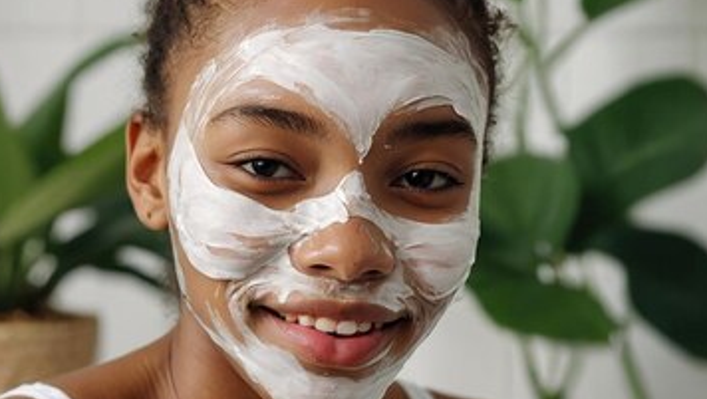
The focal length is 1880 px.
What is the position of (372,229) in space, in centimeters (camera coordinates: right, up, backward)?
(1, -2, -100)

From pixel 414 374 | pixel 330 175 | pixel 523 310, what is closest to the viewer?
pixel 330 175

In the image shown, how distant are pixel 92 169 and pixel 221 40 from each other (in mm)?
647

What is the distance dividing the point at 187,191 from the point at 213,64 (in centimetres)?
7

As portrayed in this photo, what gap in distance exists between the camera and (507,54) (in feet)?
6.12

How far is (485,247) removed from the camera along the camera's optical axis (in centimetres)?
172

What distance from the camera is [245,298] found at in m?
1.02

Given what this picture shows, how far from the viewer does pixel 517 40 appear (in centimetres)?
186

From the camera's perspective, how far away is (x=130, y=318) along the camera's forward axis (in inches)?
85.0

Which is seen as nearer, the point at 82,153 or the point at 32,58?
the point at 82,153

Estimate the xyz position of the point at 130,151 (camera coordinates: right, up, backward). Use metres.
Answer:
(-0.13, 0.03, -1.13)

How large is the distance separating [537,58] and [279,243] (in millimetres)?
823

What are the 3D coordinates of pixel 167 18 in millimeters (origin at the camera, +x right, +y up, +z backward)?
(-107, 104, -1081)

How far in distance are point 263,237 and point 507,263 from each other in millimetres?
718

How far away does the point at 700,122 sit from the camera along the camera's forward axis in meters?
1.73

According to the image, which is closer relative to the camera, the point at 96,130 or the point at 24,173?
the point at 24,173

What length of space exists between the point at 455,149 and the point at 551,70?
2.88 feet

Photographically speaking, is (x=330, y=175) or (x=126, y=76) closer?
(x=330, y=175)

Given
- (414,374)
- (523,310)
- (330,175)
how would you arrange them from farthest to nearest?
(414,374) → (523,310) → (330,175)

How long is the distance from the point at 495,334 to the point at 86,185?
0.50m

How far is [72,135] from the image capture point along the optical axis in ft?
7.07

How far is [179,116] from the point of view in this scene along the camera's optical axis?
1.06 metres

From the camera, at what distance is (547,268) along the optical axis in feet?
6.26
